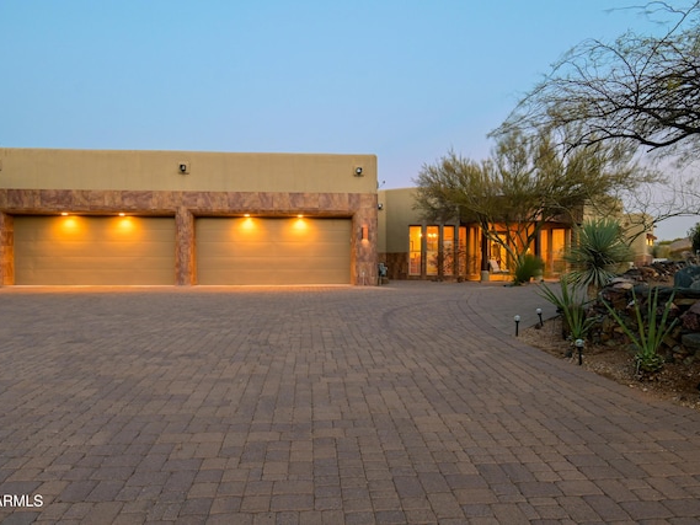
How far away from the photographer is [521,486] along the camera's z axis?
2746 mm

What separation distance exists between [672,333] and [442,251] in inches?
717

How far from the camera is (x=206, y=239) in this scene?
18648 mm

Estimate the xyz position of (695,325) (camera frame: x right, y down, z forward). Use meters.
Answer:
(3.69, 0.67, 4.85)

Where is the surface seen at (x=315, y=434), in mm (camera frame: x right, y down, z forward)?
(-267, 1335, 3511)

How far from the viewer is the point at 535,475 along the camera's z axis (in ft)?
9.45

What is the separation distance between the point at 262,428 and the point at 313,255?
609 inches

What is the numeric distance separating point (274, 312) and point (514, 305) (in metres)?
5.66

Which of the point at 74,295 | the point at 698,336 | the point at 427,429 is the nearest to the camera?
the point at 427,429

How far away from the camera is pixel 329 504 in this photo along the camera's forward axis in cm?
253

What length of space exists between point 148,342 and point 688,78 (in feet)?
25.6

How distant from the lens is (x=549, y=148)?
6.60 meters

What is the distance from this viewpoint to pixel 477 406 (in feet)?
13.7

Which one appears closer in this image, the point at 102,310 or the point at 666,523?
the point at 666,523

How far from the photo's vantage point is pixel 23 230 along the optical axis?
1814cm

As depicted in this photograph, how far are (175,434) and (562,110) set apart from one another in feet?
19.2

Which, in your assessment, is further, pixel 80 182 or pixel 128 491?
pixel 80 182

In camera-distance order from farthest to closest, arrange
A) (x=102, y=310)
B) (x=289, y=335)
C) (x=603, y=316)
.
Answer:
(x=102, y=310) > (x=289, y=335) > (x=603, y=316)

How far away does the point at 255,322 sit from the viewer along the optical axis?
29.3ft

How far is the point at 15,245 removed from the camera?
18.1 m

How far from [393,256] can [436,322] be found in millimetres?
15965

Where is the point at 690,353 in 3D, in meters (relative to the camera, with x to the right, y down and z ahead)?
(3.64, 0.97, 4.86)
